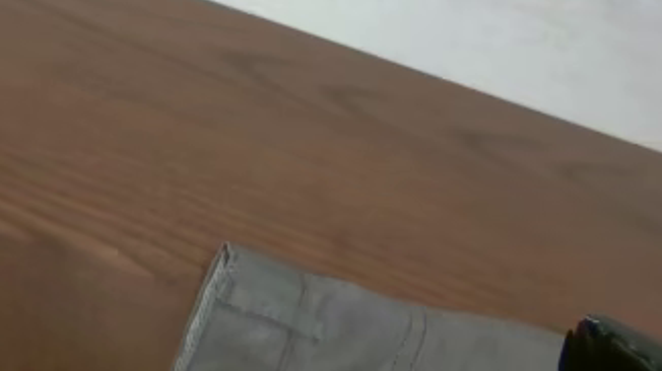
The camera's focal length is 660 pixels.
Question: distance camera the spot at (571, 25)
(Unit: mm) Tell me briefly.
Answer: The spot at (571, 25) sits about 594mm away.

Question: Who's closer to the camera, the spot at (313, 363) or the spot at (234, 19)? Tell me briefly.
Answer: Going with the spot at (313, 363).

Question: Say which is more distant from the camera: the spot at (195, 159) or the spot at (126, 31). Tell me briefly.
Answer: The farther one is the spot at (126, 31).

